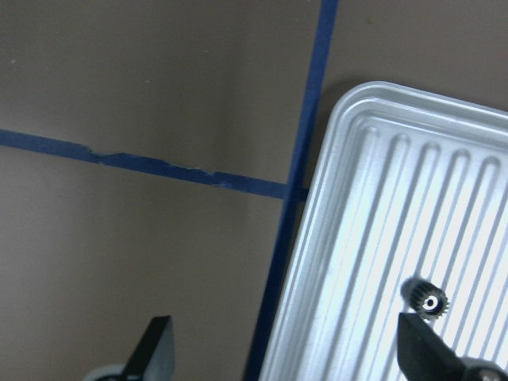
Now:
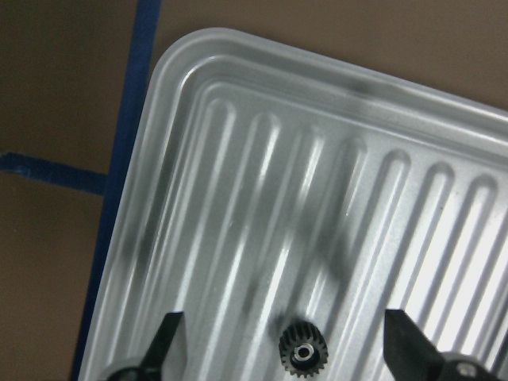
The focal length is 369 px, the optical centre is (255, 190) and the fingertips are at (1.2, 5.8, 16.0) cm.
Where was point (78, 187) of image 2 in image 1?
[266, 194]
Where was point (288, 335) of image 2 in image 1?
[418, 292]
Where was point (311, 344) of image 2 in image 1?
[435, 297]
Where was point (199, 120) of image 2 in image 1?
[354, 143]
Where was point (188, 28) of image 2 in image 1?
[348, 80]
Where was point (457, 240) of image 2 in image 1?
out of view
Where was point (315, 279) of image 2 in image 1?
[433, 253]
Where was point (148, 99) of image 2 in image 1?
[327, 131]
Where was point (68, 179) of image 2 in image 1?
[258, 189]
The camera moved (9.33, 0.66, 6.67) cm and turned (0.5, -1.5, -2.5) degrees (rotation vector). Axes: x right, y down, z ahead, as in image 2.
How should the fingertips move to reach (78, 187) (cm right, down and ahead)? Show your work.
Match in image 1: (266, 194)
Lens distortion: small
With the camera's turn undone = (266, 194) rotated by (-0.5, 1.5, 2.5) degrees = (275, 198)
Parallax in x = 275 − 78 = 197 px
Pixels from centre = 275 − 255 = 20 px
Depth = (focal length × move right − pixels from centre × move ahead) ÷ parallax = (369 × 9.33 − 20 × 6.67) ÷ 197 = (3442.77 − 133.4) ÷ 197 = 3309.37 ÷ 197 = 16.8 cm
Right of the camera = (x − centre x) × depth ÷ focal length = (78 − 255) × 16.8 ÷ 369 = -8.1 cm
Down from the camera = (y − centre y) × depth ÷ focal length = (187 − 190) × 16.8 ÷ 369 = -0.1 cm
Offset = (right, down, depth) − fingertips = (-8.1, -0.1, 16.8) − (1.2, 5.8, 16.0) = (-9.3, -5.9, 0.8) cm
Would the fingertips close on that exact spot? no
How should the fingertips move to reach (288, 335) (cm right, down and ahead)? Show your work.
Match in image 1: (418, 292)
Lens distortion: small
With the camera's turn undone = (418, 292) rotated by (-0.5, 1.5, 2.5) degrees = (425, 304)
Parallax in x = 425 − 288 = 137 px
Pixels from centre = 425 − 255 = 170 px
Depth = (focal length × move right − pixels from centre × move ahead) ÷ parallax = (369 × 9.33 − 170 × 6.67) ÷ 137 = (3442.77 − 1133.9) ÷ 137 = 2308.87 ÷ 137 = 16.9 cm
Right of the camera = (x − centre x) × depth ÷ focal length = (288 − 255) × 16.9 ÷ 369 = 1.5 cm
Down from the camera = (y − centre y) × depth ÷ focal length = (335 − 190) × 16.9 ÷ 369 = 6.6 cm
Offset = (right, down, depth) − fingertips = (1.5, 6.6, 16.9) − (1.2, 5.8, 16.0) = (0.3, 0.8, 0.9) cm
Would the fingertips close on that exact spot? maybe
